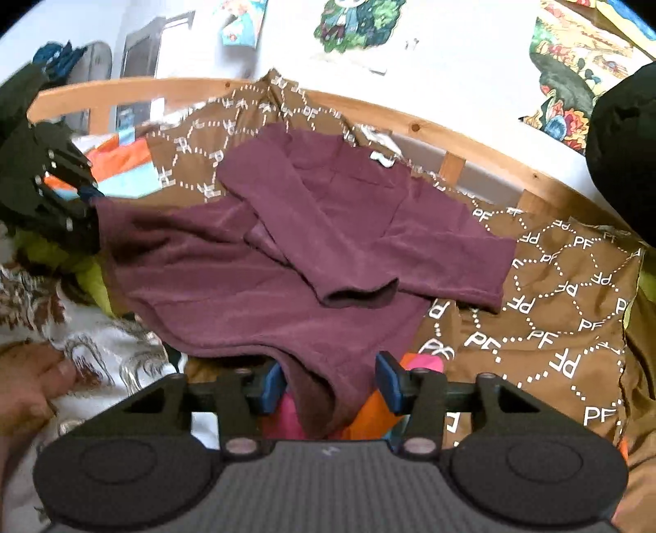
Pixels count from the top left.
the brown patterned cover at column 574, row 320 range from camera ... 27.8 cm
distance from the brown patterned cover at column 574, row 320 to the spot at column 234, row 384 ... 37.2 cm
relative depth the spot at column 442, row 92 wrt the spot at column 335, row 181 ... 9.6 cm
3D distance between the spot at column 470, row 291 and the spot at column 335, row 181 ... 28.9 cm
